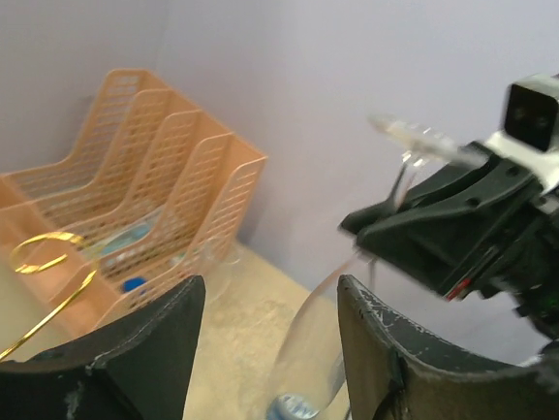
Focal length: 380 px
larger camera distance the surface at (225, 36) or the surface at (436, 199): the surface at (225, 36)
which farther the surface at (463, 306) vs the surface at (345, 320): the surface at (463, 306)
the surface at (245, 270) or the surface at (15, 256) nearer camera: the surface at (15, 256)
